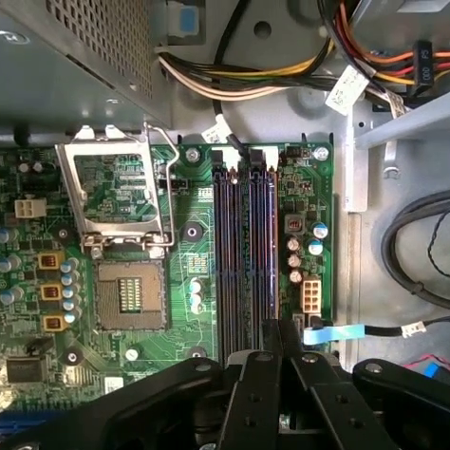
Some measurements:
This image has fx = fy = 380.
How much is the distance from the processor socket located at (129, 295) to the green motherboard located at (5, 286)?

The distance separating the processor socket and the green motherboard is roughly 7.4 cm.

Could you tell me whether the processor socket would fit into a gap 7 cm wide? (yes/no)

Yes.

So how far away from us is the processor socket in this picture?

The processor socket appears at a camera distance of 22.0 cm.

